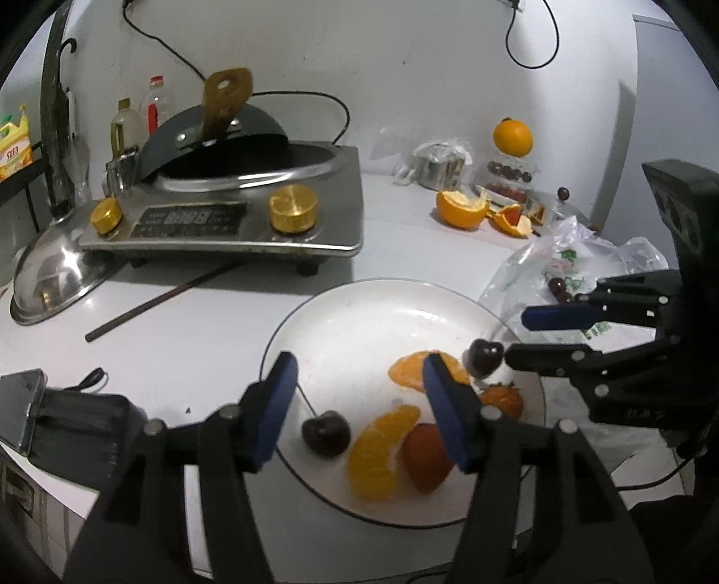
- Find the depth of the tangerine segment at [381, 451].
- About 120mm.
- Which is farther away in this picture, the strawberry at [424, 457] or the point at [221, 128]?
- the point at [221, 128]
- From the camera's point of view, how much farther is the point at [459, 181] than the point at [219, 260]?
- 342mm, approximately.
